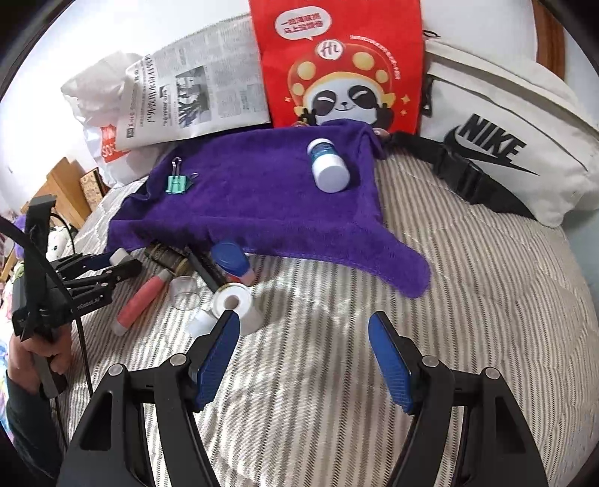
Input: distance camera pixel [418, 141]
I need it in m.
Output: 0.272 metres, roughly.
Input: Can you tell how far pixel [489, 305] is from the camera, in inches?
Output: Roughly 5.7 inches from the viewpoint.
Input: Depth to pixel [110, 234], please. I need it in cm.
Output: Its depth is about 22.8 centimetres.
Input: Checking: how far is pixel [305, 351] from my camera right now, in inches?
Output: That's 5.9 inches.
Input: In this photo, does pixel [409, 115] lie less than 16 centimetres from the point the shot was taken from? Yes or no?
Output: No.
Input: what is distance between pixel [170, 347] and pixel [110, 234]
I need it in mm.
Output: They're about 196 millimetres apart.
